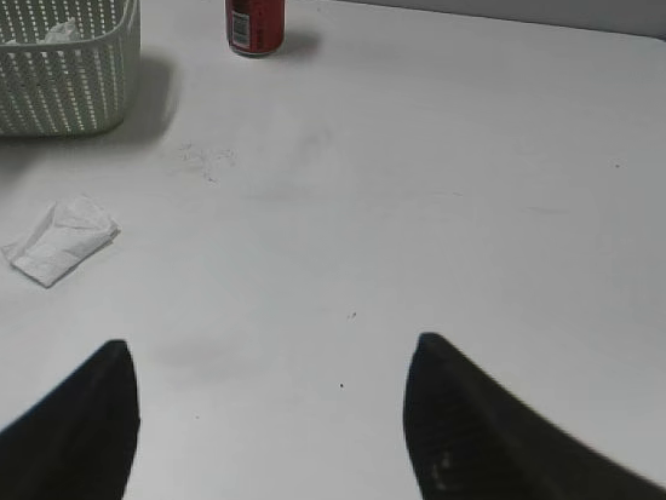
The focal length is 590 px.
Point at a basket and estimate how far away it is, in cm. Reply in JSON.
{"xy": [26, 79], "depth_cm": 42.7}
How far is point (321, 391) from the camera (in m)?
0.35
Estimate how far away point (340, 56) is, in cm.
56.8
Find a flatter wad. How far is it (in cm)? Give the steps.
Pixel: (62, 240)
Endpoints: (19, 270), (101, 210)
Apparent size = sqrt((101 - 19)^2 + (270 - 210)^2) = 102 px
True size ≈ 6.8 cm
Distance = focal length * true size / apparent size = 590 * 6.8 / 102 = 39.3 cm
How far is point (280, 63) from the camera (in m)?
0.56
